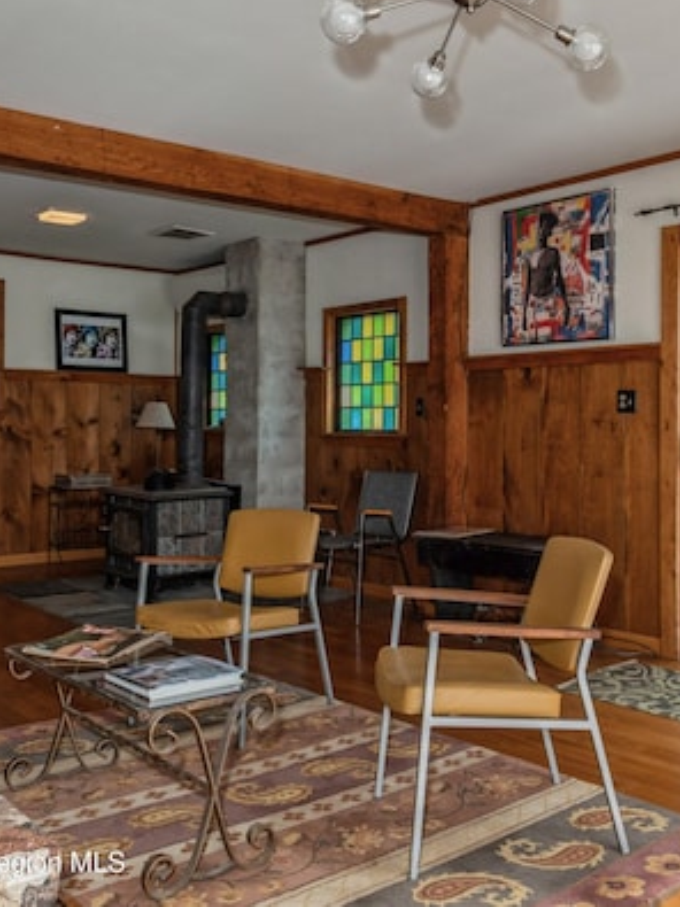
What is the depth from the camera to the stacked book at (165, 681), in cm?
248.8
